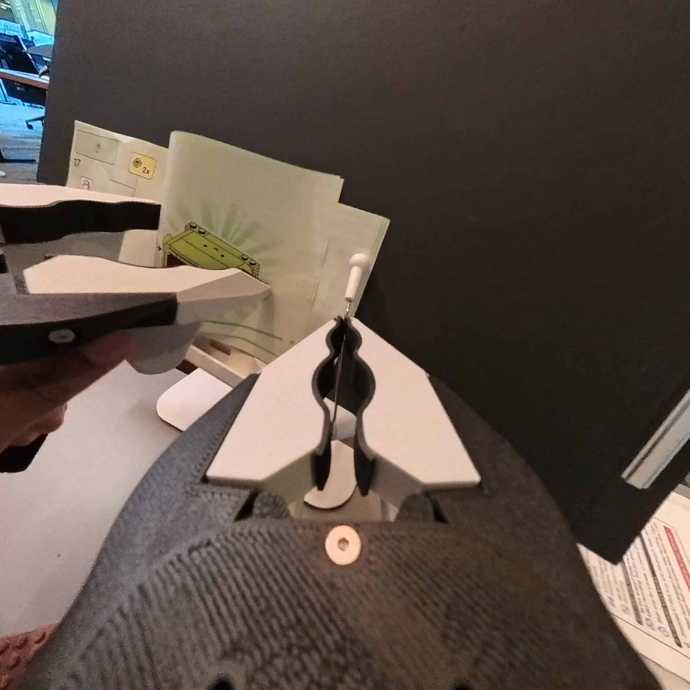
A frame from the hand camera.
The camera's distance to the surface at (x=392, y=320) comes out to 15.4 cm.
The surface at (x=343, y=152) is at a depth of 14.9 cm.
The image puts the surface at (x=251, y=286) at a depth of 15.4 cm.
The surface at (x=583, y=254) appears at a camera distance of 11.8 cm.
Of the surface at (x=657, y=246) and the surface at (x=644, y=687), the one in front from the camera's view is the surface at (x=644, y=687).
